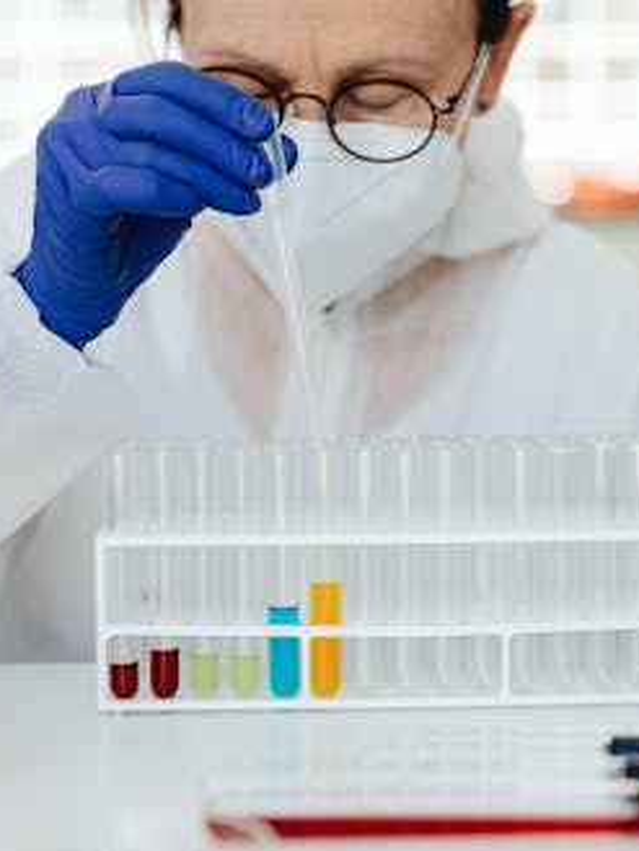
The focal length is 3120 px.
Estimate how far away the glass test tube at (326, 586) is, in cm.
119.8
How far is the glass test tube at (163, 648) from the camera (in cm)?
121.6
